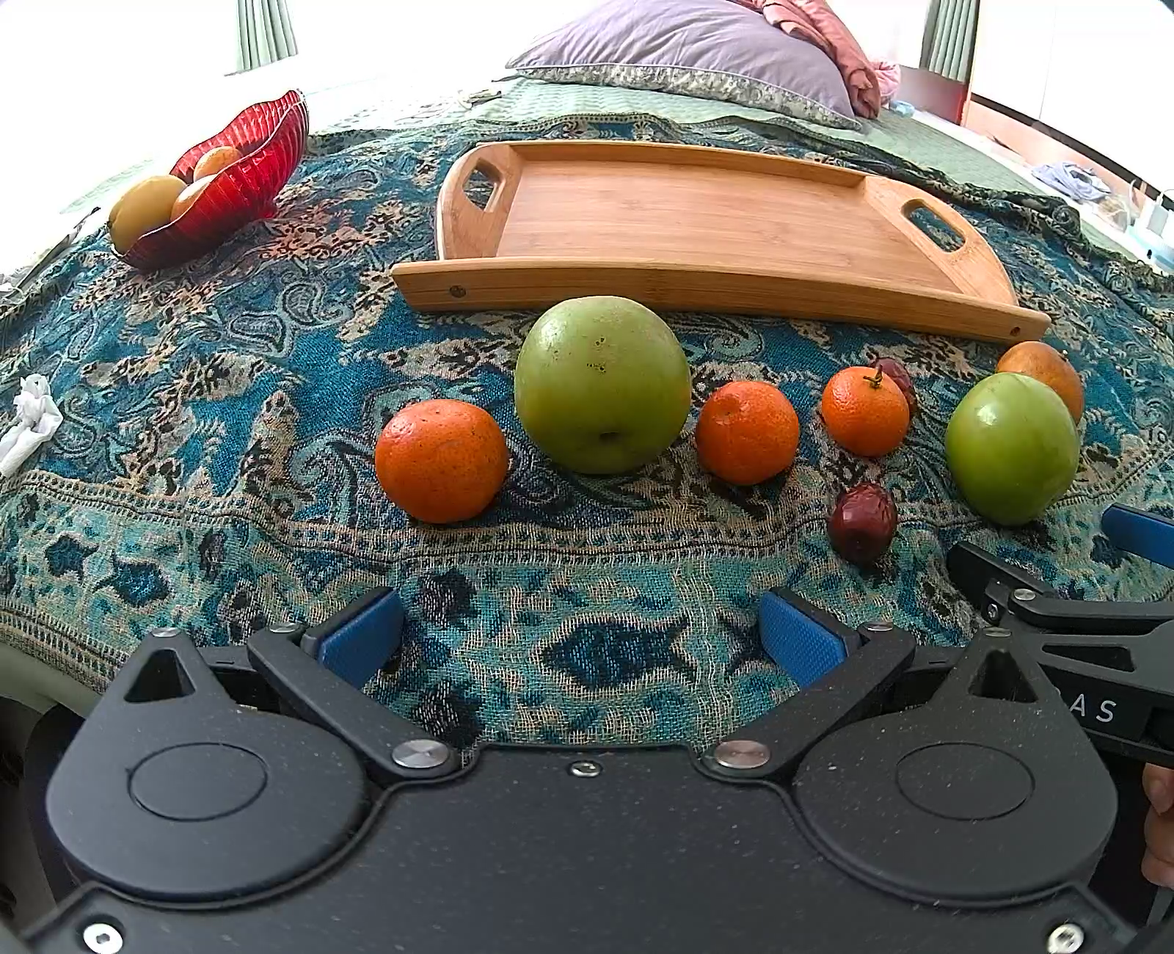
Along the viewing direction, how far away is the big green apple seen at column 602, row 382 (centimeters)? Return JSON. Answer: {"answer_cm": 15.2}
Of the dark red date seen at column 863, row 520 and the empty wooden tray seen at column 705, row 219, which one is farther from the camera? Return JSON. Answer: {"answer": "empty wooden tray"}
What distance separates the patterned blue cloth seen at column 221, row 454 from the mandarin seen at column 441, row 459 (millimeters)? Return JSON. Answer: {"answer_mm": 105}
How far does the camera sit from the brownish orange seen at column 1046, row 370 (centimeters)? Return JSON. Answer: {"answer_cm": 17.9}
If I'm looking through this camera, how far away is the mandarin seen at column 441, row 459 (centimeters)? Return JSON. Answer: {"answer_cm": 14.9}
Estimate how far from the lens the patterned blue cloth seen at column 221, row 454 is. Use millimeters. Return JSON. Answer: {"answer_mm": 178}
